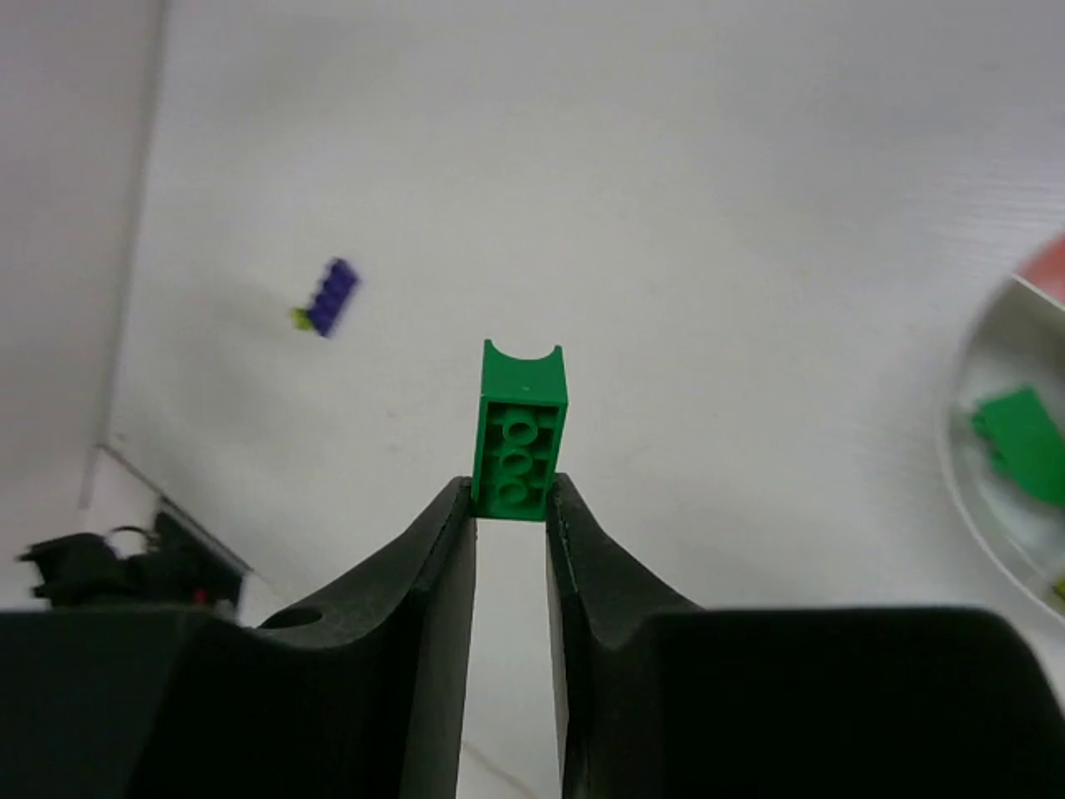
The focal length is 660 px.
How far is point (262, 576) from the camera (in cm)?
64.0
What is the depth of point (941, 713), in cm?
3.2
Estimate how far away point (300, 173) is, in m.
0.61
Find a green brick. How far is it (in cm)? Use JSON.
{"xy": [523, 392], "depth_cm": 12.5}
